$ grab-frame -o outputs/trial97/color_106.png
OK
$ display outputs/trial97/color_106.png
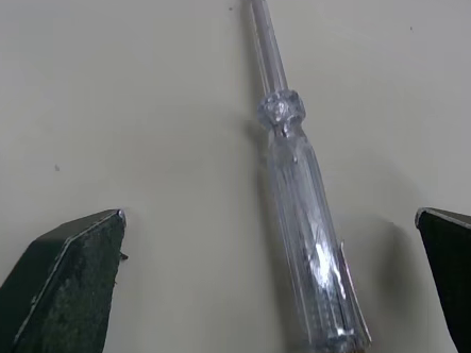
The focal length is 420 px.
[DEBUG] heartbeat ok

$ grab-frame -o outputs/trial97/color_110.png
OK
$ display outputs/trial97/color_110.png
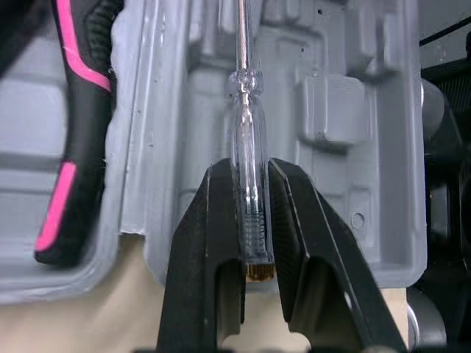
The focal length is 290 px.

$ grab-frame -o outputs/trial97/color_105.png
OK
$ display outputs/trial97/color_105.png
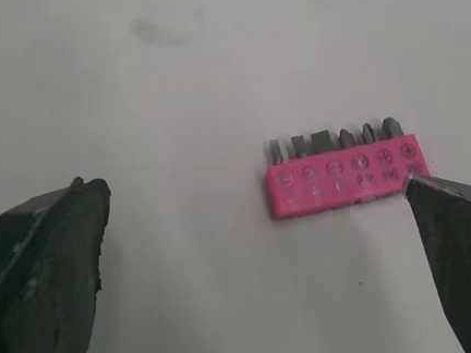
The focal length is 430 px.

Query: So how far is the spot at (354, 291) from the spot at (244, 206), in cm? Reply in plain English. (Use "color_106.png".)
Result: About 3.6 cm apart.
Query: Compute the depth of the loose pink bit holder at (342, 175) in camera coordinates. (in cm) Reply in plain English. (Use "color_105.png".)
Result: Around 13.6 cm.
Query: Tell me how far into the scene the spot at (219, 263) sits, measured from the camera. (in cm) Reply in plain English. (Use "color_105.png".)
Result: The spot at (219, 263) sits about 13.1 cm away.
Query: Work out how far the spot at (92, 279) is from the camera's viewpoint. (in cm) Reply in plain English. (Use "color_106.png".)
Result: Its depth is about 7.8 cm.
